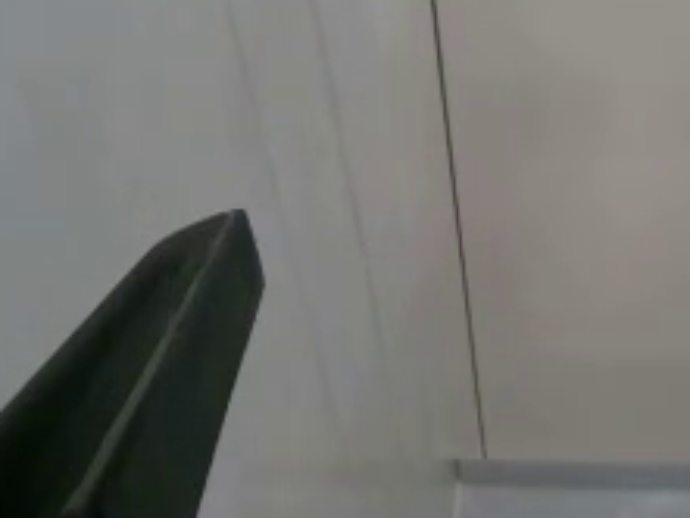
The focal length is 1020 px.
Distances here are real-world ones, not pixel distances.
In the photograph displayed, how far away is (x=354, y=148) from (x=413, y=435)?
270 mm

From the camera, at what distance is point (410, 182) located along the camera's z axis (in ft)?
2.125

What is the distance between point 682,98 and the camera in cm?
57.9

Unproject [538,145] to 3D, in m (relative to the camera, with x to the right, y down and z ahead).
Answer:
(0.120, -0.070, 0.616)

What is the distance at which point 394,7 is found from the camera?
0.566 m

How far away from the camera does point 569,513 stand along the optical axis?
0.913 meters

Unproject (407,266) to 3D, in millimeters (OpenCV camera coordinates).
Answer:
(42, 5, 657)

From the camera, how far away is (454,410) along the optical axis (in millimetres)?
786

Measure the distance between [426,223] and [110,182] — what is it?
0.399 meters

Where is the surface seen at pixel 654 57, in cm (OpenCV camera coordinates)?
(17.7, -11.6, 56.3)

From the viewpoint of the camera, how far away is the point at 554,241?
0.665 m

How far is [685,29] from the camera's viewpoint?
0.548 metres

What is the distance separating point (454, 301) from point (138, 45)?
17.51 inches

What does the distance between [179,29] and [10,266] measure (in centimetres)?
10.2

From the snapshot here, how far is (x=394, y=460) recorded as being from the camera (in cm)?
65.9

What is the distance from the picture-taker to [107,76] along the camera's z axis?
28.0 cm

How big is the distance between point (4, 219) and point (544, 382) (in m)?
0.570
